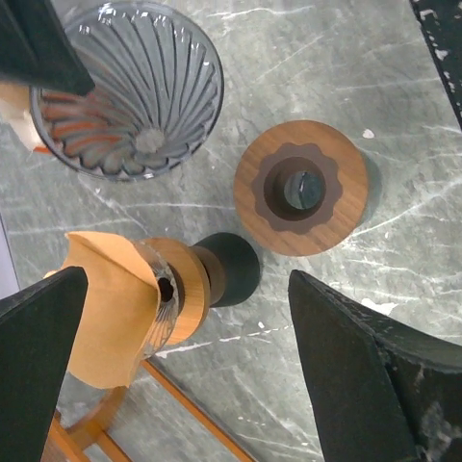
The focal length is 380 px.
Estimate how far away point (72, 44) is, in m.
0.226
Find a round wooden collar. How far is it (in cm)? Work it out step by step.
Position in the image: (291, 148)
Endpoints: (300, 120), (300, 255)
Size in pixels = 255 − 120 = 135 px
Real size ≈ 9.7 cm
Distance = focal length × real size ÷ size in pixels = 380 × 9.7 ÷ 135 = 27.3 cm
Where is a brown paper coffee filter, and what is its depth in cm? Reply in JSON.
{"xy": [121, 303], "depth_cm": 32.0}
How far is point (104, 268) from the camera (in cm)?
30.1
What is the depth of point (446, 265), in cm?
35.2
